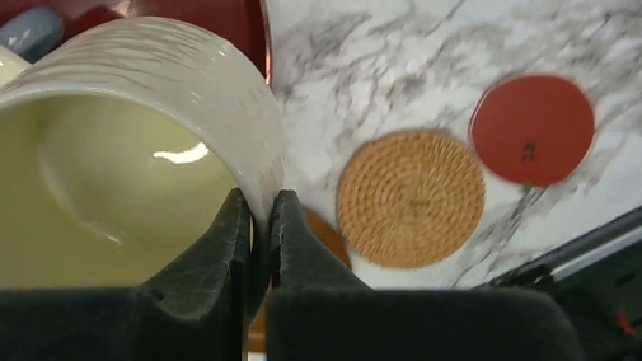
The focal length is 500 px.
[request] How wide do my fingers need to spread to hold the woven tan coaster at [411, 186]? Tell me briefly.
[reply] 9.9 cm
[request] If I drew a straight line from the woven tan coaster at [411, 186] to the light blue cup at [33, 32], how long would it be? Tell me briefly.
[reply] Straight line: 23.1 cm.
